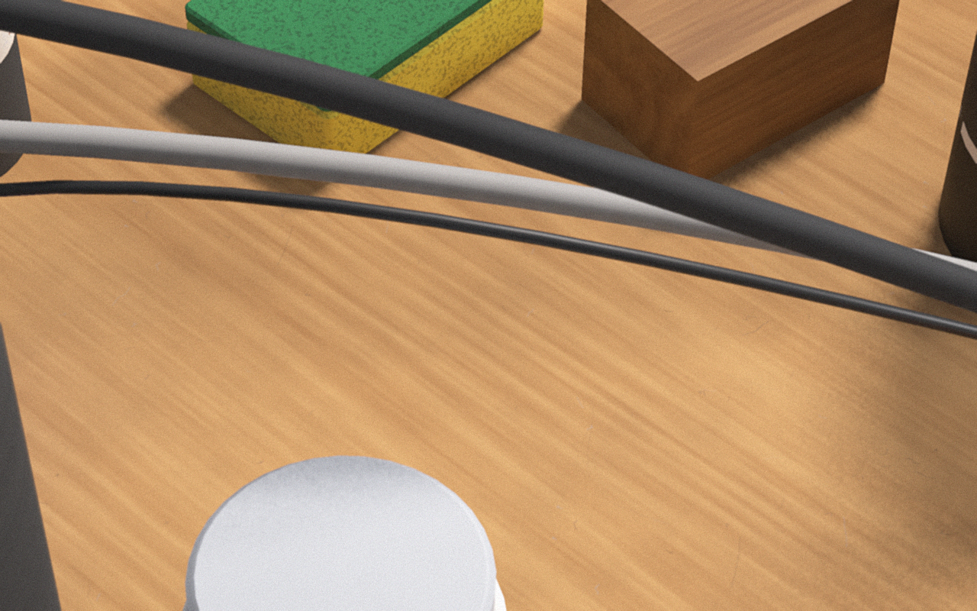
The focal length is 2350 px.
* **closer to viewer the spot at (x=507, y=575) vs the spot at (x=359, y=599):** the spot at (x=359, y=599)
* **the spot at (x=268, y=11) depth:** 72.0 cm
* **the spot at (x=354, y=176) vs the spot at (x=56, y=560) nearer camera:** the spot at (x=354, y=176)
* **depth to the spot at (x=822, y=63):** 72.0 cm
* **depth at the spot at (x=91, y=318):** 67.9 cm
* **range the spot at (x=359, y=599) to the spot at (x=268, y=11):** 29.4 cm
